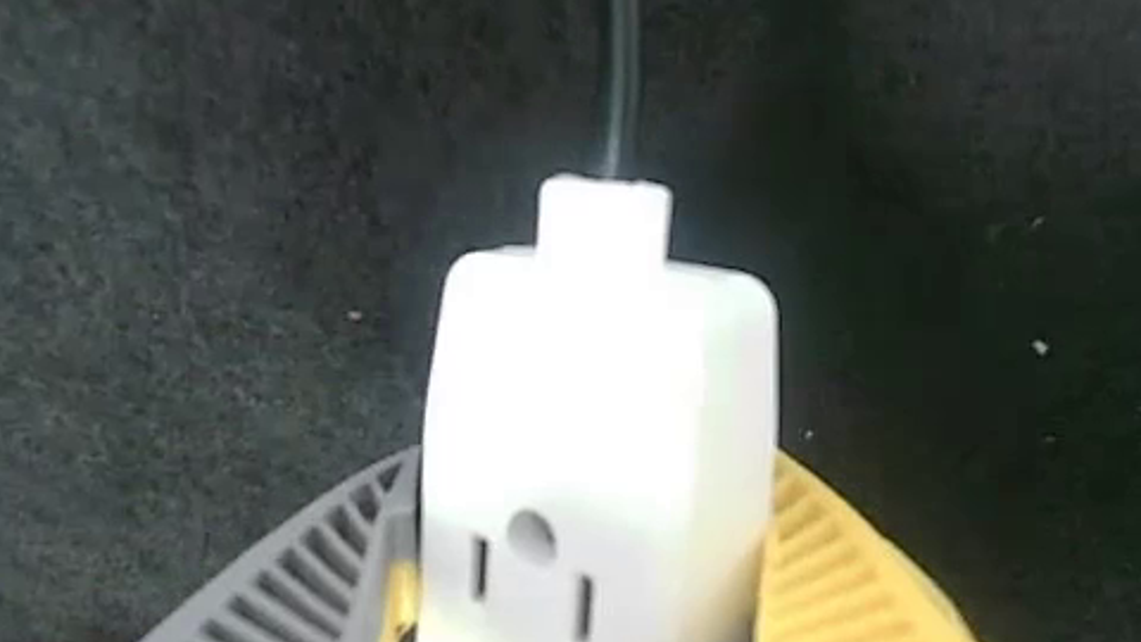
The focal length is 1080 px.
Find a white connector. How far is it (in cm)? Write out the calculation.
Location: (597, 474)
Edges: (421, 485), (766, 520)
Span in pixels = √((766 - 421)² + (520 - 485)²) = 347 px
Real span ≈ 3.5 cm
Distance = focal length · real span / span in pixels = 1080 · 3.5 / 347 = 10.9 cm
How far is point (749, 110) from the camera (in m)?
0.123
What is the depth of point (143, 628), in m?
0.147
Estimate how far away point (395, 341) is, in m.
0.133
